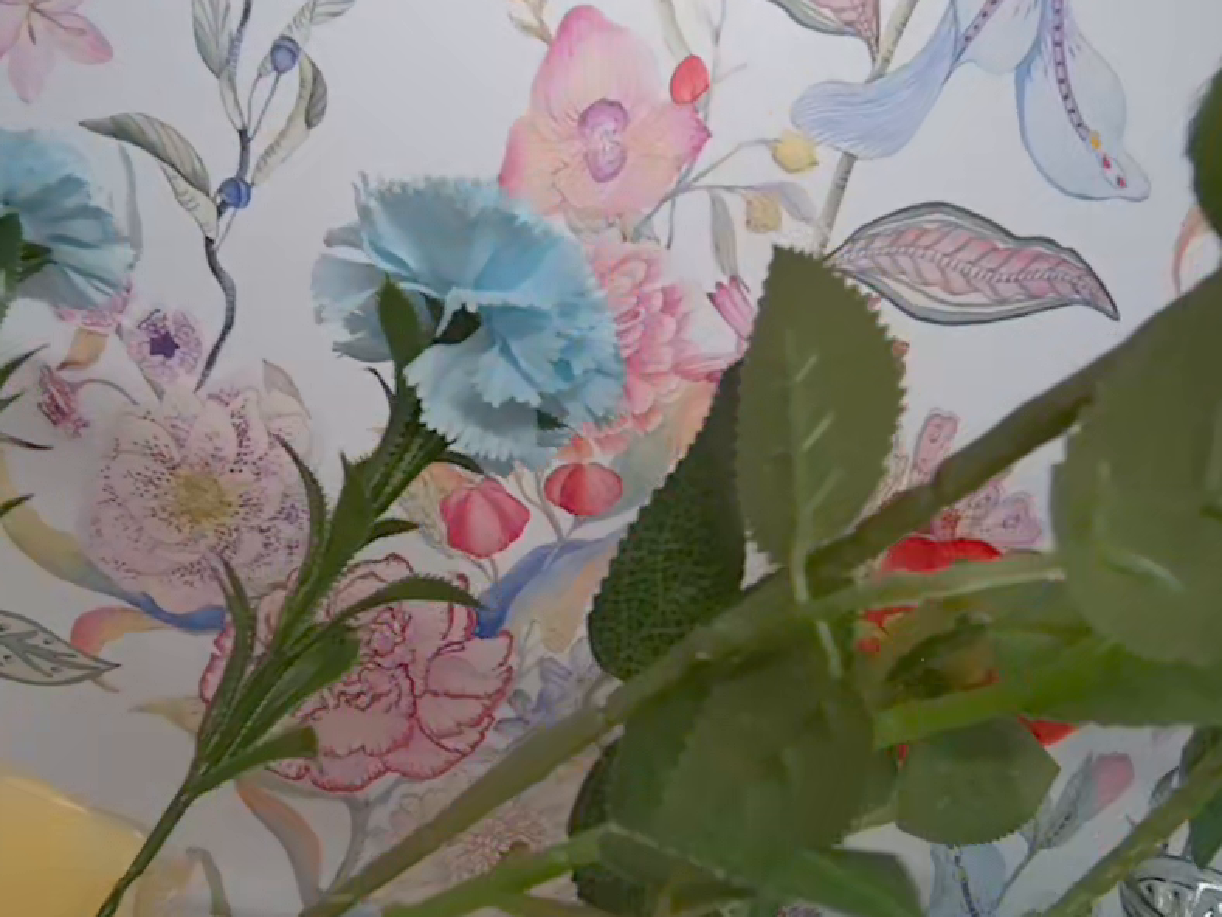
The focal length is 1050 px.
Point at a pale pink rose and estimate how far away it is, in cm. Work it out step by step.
Pixel: (605, 138)
Edges: (533, 90), (681, 174)
Apparent span = √((681 - 533)² + (174 - 90)²) = 170 px
Real span ≈ 7.7 cm
Distance from the camera = focal length × real span / apparent span = 1050 × 7.7 / 170 = 47.6 cm
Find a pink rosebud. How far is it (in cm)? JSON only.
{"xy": [583, 487], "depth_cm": 52.8}
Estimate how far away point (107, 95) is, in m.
0.446
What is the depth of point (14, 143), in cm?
29.1
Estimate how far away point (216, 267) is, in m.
0.472
